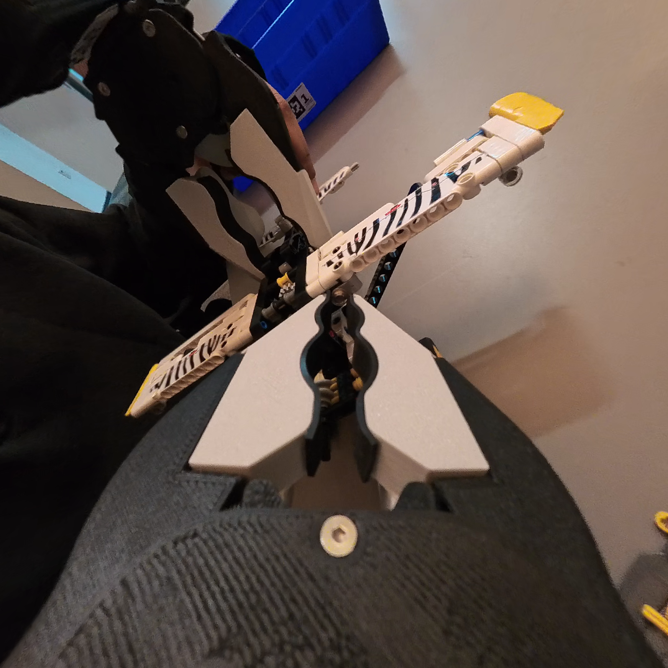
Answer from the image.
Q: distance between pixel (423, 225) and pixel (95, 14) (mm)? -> 155 millimeters
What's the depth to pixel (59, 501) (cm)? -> 24.3 centimeters
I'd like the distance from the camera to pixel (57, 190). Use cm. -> 321.9 centimeters
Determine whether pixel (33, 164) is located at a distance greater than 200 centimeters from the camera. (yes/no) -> yes
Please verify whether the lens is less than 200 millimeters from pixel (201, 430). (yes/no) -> yes
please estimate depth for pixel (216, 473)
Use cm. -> 6.5 centimeters
